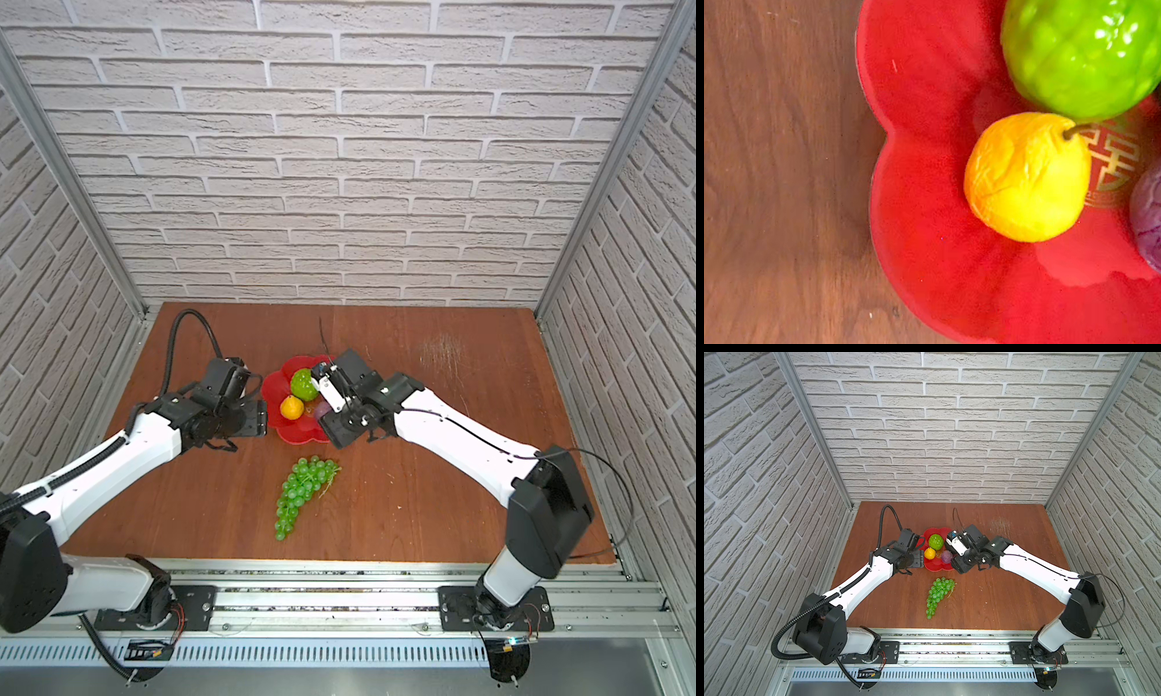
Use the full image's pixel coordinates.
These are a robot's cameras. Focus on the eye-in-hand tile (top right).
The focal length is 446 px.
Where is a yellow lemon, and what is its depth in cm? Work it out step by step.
Pixel: (1027, 179)
Edges: (965, 171), (1089, 183)
Size in pixels = √((1089 − 965)² + (183 − 171)²) = 125 px
True size ≈ 5.1 cm
Distance = focal length × true size ÷ size in pixels = 446 × 5.1 ÷ 125 = 18.2 cm
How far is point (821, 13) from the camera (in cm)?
22.2
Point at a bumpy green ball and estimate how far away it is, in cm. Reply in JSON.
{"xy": [1095, 18], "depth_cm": 17.5}
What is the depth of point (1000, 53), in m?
0.225
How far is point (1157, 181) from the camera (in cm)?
19.8
